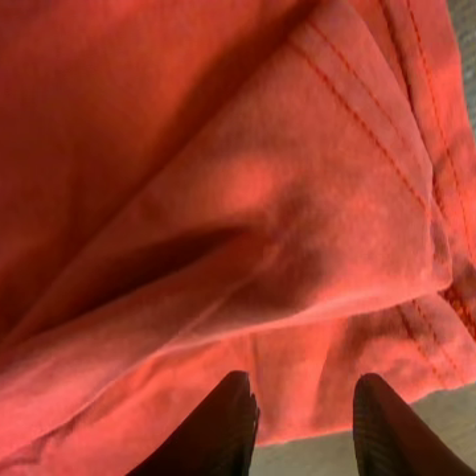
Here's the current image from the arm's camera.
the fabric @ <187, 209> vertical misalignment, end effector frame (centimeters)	2.7 up
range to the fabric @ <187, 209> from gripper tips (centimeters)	6.0
